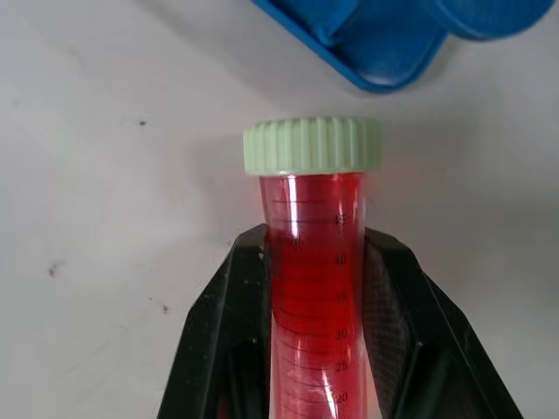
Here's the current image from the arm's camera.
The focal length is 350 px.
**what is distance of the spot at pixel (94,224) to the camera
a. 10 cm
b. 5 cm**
a.

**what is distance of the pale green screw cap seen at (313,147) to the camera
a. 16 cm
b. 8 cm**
b.

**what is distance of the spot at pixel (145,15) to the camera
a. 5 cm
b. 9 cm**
b.

